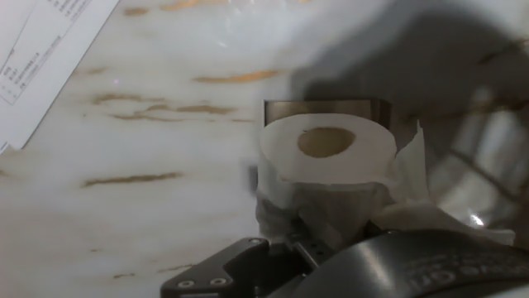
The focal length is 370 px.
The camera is 0.308 meters above the table.
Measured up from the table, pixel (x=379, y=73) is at 0.000 meters.
